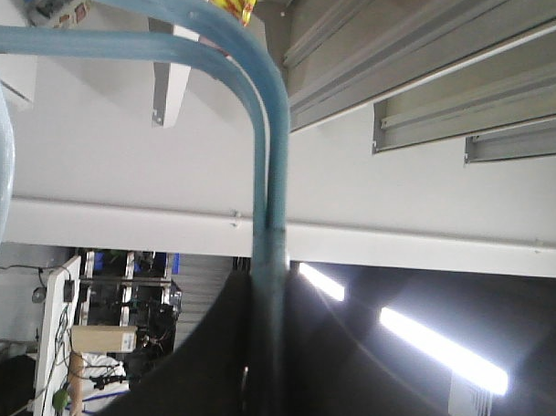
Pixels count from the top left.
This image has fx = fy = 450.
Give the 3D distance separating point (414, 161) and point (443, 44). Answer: About 95 centimetres
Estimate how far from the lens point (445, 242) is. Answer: About 149 centimetres
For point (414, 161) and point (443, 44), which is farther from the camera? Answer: Point (414, 161)
